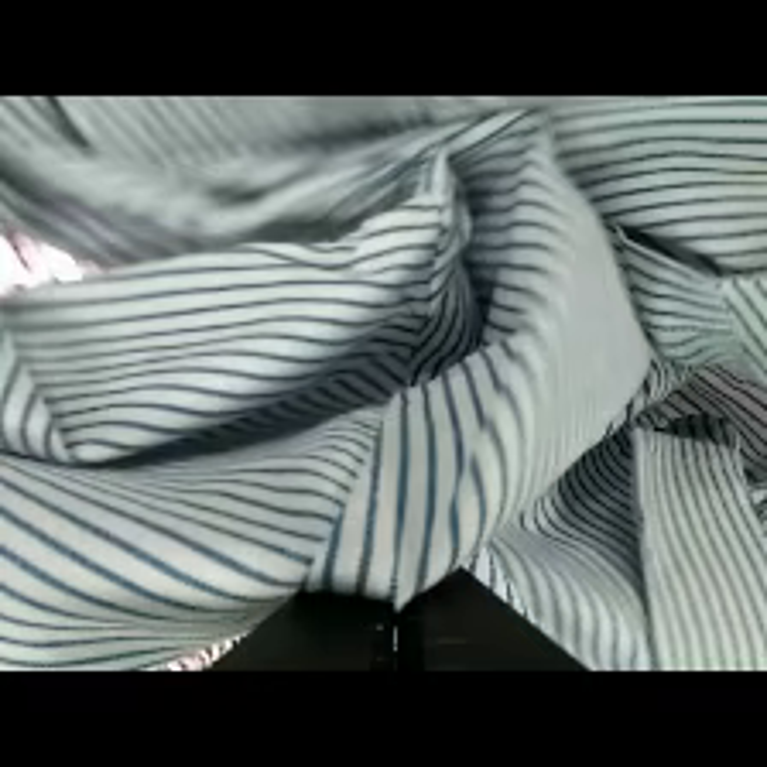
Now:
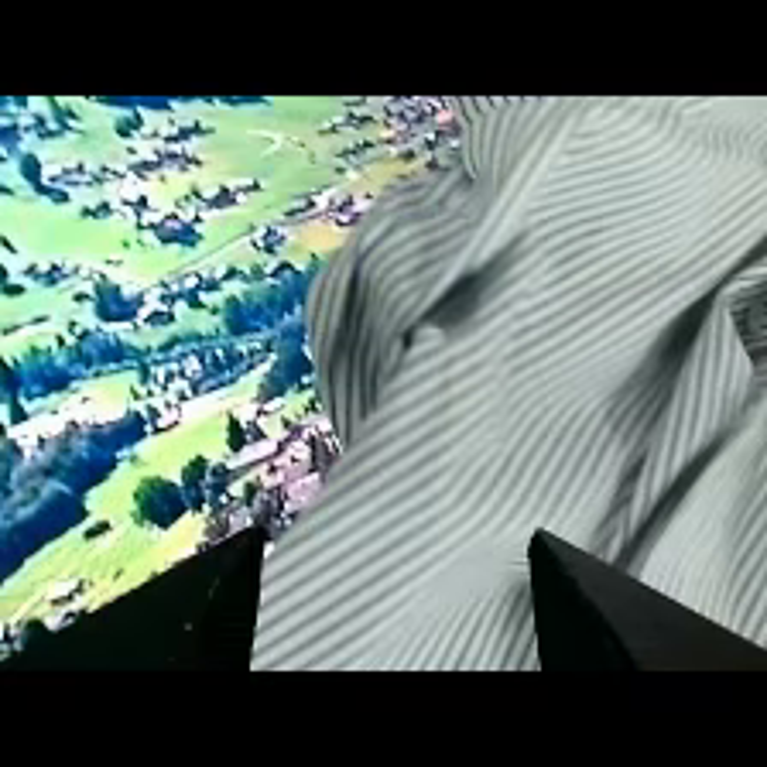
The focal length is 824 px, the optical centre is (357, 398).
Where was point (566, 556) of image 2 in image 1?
on the gripper
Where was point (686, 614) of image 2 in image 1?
on the gripper
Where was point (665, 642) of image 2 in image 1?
on the gripper
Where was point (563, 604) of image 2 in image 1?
on the gripper
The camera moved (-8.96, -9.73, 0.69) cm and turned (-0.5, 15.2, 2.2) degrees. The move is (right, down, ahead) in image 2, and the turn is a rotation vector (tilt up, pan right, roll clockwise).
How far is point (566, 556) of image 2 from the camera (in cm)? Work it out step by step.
In image 1: it moves with the camera, so can't triangulate
Depth by eye ≈ 12.0 cm
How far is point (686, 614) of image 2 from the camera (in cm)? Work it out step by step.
In image 1: it moves with the camera, so can't triangulate
Depth by eye ≈ 10.8 cm
